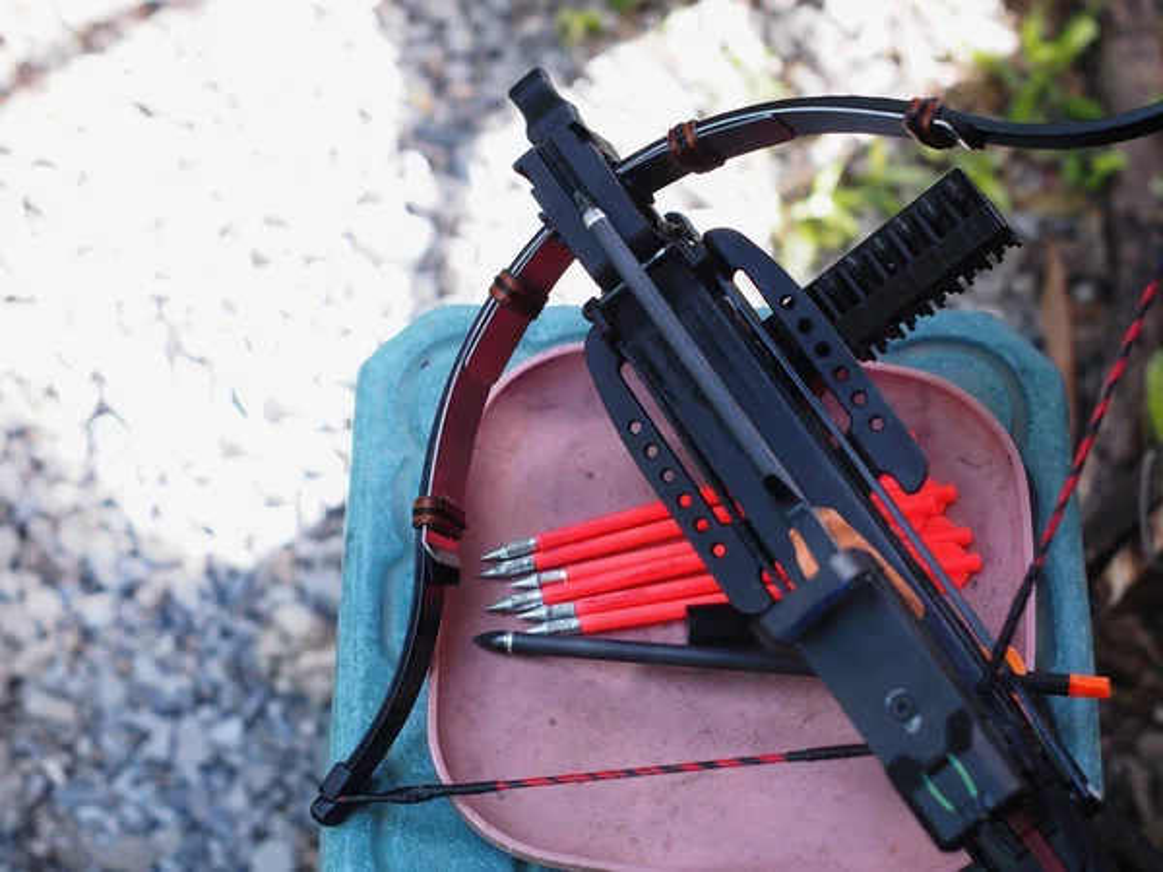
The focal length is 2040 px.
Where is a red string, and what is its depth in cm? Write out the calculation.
Pixel: (1072, 479)
Edge pixels: (983, 685), (1162, 270)
Apparent span = sqrt((1162 - 983)^2 + (685 - 270)^2) = 452 px
True span: about 13.2 cm
Distance from the camera = focal length * true span / apparent span = 2040 * 13.2 / 452 = 59.6 cm
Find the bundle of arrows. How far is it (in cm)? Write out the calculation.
Pixel: (679, 588)
Edge pixels: (487, 576), (1109, 681)
Apparent span = sqrt((1109 - 487)^2 + (681 - 576)^2) = 631 px
True span: about 22.5 cm
Distance from the camera = focal length * true span / apparent span = 2040 * 22.5 / 631 = 72.7 cm
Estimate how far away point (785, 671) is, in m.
0.70
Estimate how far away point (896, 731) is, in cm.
55.6
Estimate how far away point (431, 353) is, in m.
0.81
